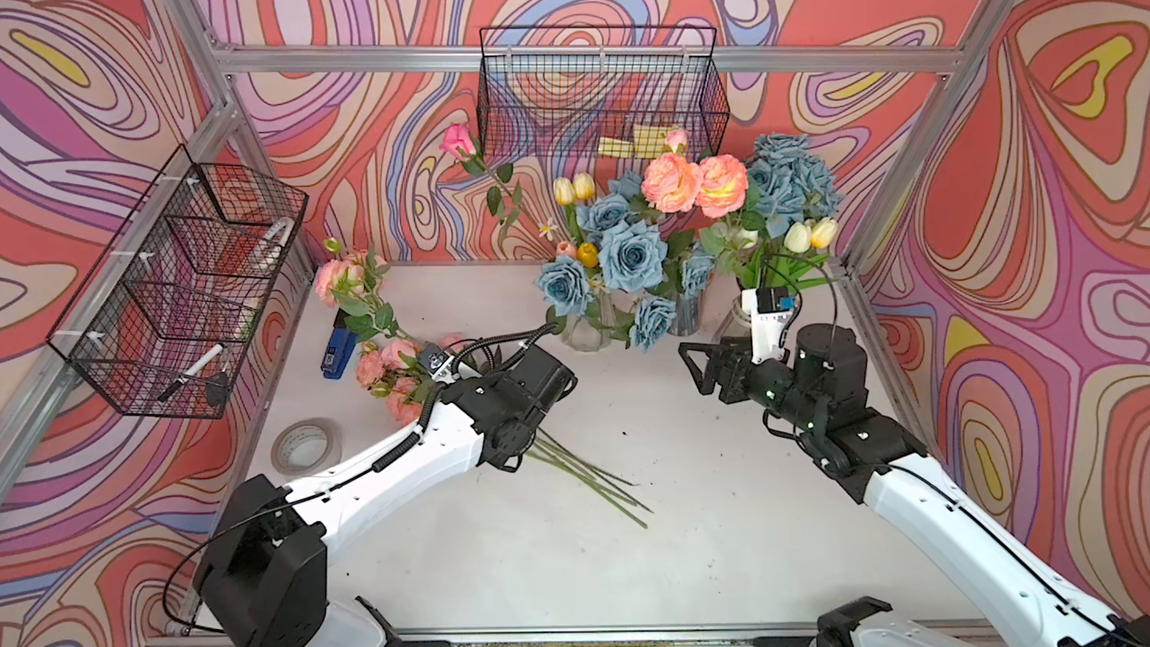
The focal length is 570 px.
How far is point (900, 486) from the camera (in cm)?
52.0
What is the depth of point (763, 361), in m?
0.690
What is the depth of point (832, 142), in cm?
105.4
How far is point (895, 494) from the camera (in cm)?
52.4
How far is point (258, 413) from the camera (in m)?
1.048
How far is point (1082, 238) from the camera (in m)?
0.725
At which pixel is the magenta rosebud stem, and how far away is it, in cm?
(458, 141), 83.6 cm
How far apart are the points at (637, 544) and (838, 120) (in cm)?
81.0
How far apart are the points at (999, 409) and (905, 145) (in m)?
0.490
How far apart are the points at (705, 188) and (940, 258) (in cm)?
56.7
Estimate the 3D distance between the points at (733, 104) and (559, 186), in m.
0.358
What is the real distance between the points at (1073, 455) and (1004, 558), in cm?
41.3
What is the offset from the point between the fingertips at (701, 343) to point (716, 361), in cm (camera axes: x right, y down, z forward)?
-0.6, 1.7, -9.8
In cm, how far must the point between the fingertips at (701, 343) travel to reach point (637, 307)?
10.3
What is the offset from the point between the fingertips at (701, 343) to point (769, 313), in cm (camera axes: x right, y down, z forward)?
5.3, -4.1, -11.1
